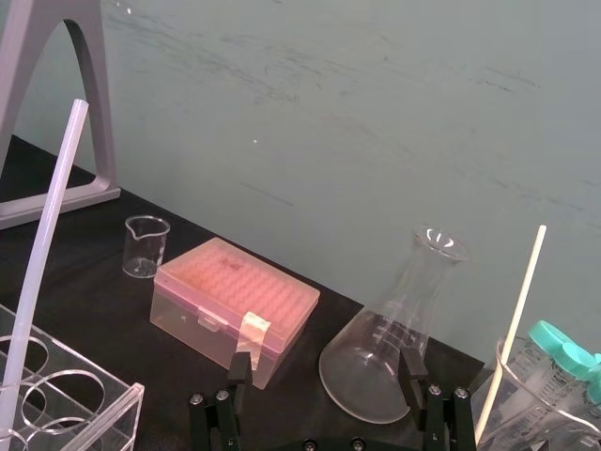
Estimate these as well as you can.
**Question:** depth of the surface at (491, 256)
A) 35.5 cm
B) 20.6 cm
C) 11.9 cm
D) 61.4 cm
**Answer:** D

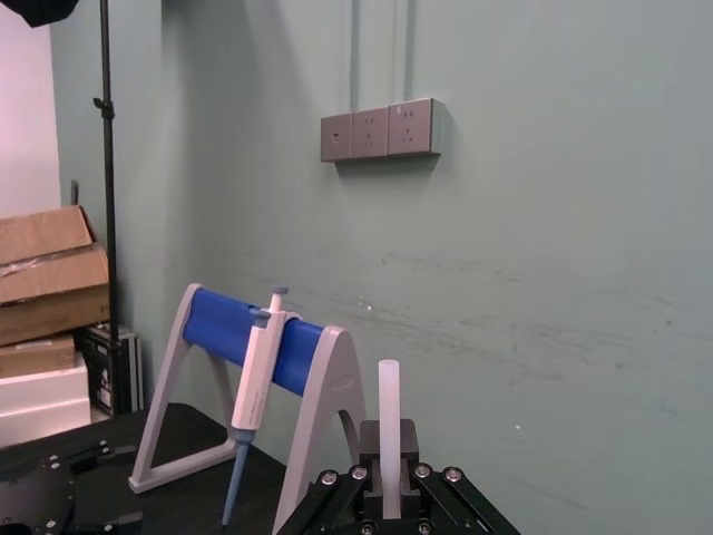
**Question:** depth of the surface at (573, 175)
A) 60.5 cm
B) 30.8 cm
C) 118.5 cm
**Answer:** A

